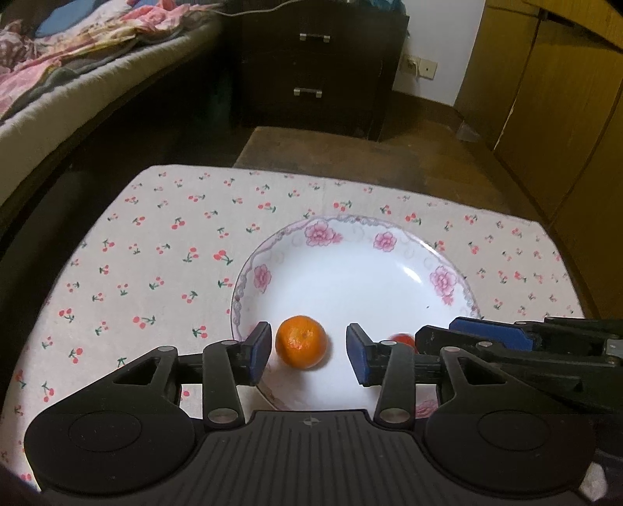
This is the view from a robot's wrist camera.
Is the mandarin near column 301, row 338 under 2 inches across?
yes
Which is it in the photo: is the mandarin up or down from the dark dresser?
down
Is the white floral plate near column 342, row 269 at a larger or smaller distance from the camera than the dark dresser? Say farther or closer.
closer
What should the robot do to move the white floral plate near column 342, row 269 to where the mandarin near column 301, row 338 is? Give the distances along the camera's left/right, up/down and forward/back.
left: 1 inch / down: 2 inches / back: 3 inches
